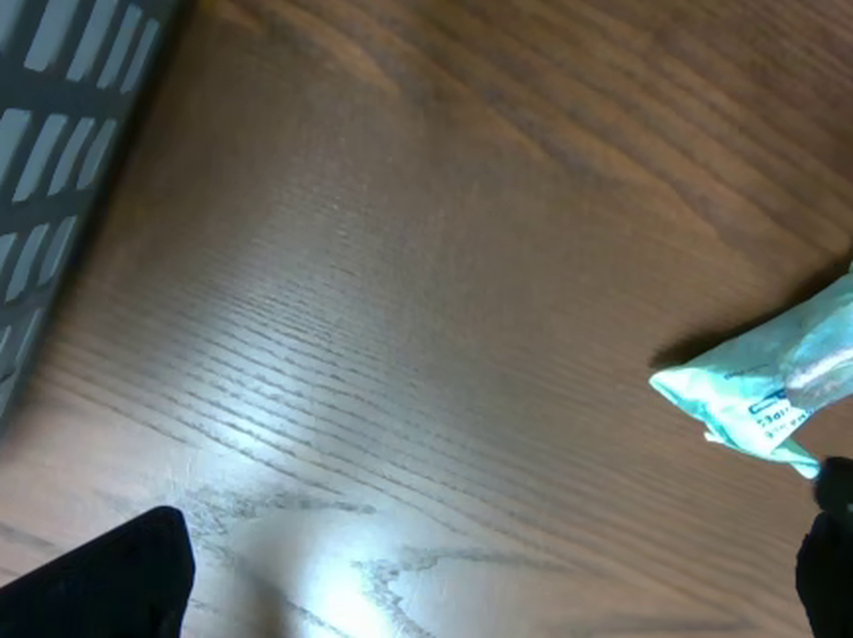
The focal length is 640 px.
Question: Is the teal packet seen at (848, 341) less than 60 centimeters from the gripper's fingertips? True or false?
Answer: True

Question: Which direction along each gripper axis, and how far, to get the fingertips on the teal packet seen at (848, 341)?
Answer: 15.8 centimeters right, 6.0 centimeters down and 17.9 centimeters forward

